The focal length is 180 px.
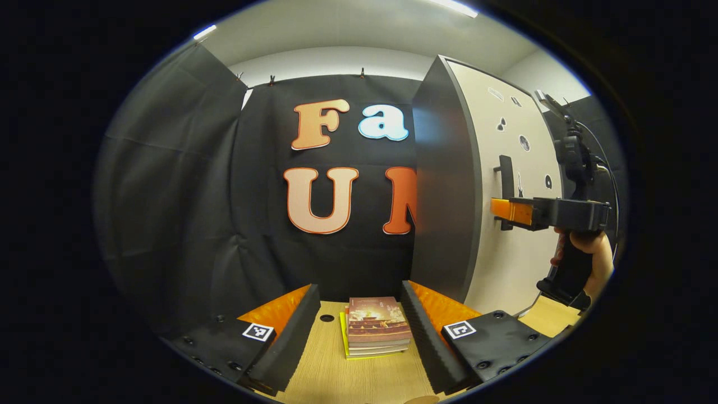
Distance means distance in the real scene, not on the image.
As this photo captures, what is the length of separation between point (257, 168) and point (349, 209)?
0.512 meters

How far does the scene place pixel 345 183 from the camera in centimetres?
77.5

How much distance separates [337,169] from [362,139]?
20.3 centimetres

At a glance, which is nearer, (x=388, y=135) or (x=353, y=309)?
(x=353, y=309)

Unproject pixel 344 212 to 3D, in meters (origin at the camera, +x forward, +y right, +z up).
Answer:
(0.774, -0.077, -0.036)

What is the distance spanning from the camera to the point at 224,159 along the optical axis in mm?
670

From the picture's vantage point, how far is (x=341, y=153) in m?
0.788

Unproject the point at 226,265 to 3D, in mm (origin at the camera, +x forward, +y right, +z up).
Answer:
(610, -621, -312)

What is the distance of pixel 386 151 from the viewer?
31.19 inches

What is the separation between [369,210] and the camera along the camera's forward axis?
77.0 cm

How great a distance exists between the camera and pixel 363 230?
2.525 ft

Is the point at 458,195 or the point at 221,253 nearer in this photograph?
the point at 458,195

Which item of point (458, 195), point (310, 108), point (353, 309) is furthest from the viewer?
point (310, 108)

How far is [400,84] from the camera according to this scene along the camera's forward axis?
82.6 centimetres

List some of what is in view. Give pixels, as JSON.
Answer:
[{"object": "bench", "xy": [325, 376]}]

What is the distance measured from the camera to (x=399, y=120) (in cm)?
81.3

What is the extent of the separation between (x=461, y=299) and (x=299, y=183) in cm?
76.3

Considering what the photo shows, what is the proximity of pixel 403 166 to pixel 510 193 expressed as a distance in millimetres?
573
